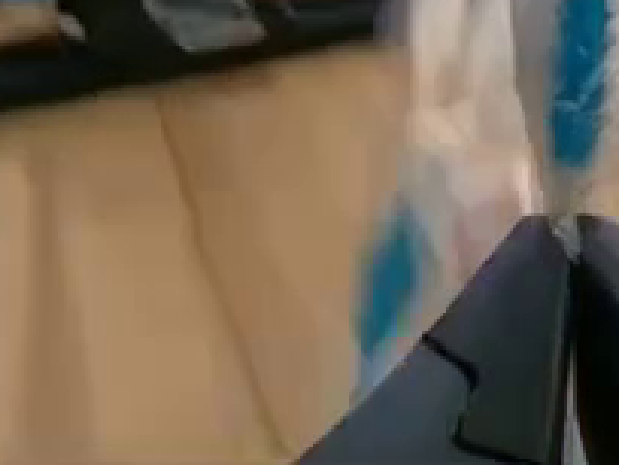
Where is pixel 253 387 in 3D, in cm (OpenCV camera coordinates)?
(-1.8, 5.5, 38.0)

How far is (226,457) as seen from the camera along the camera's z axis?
0.355 meters

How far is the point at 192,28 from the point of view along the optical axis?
1.947 feet

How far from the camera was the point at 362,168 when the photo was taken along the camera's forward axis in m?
0.493

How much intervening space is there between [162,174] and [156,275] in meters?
0.082

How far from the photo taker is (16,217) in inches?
19.34

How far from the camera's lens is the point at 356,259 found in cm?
43.3

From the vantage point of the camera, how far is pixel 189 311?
42.1 cm

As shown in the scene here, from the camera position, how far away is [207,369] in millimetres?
391

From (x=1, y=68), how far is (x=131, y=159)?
116mm

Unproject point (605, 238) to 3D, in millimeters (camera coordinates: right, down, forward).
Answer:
(29, 1, 94)

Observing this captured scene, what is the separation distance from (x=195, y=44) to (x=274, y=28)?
47 mm

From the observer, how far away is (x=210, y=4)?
61.1cm

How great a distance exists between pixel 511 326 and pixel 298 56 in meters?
0.539

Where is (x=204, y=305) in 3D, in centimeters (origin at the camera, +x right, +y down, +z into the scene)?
(-4.0, 2.8, 42.2)

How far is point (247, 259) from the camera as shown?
0.443 m

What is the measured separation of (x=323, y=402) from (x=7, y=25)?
1.241 feet

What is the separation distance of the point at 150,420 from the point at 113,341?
0.049 m
